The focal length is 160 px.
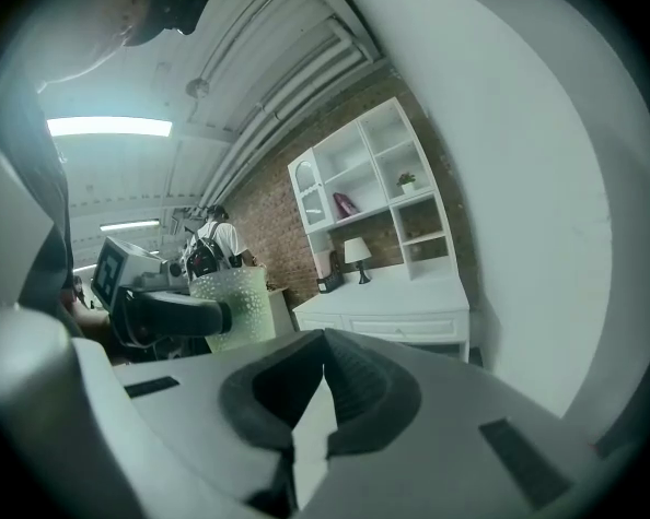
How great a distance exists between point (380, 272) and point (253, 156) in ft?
6.689

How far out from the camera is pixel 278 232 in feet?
6.560

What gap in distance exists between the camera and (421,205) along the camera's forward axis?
42.21 inches

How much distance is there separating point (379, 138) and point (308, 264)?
139.1cm

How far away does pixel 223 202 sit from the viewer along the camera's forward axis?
9.079 ft

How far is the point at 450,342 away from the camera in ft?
1.840

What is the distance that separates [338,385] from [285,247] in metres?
1.969

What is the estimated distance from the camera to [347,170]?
3.379 ft

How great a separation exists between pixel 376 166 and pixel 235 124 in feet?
6.305

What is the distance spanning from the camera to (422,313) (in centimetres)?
61.7

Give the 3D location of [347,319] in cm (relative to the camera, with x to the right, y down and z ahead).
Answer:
(11.8, 32.0, 85.1)

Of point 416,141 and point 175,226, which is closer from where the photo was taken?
point 416,141

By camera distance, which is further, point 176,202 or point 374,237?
point 176,202

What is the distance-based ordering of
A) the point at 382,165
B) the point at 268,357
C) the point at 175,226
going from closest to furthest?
1. the point at 268,357
2. the point at 382,165
3. the point at 175,226

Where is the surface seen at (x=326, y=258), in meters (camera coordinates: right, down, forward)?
(0.014, -0.009, 1.374)

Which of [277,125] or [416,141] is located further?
[277,125]

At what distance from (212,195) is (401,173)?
2867 millimetres

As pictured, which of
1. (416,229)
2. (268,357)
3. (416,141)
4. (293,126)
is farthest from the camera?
(293,126)

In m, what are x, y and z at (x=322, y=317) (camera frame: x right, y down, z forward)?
(-0.016, 0.346, 0.961)

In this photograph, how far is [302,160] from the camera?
1201 mm

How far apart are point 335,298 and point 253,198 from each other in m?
1.917

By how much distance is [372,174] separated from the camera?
115.8cm

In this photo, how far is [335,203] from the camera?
47.67 inches
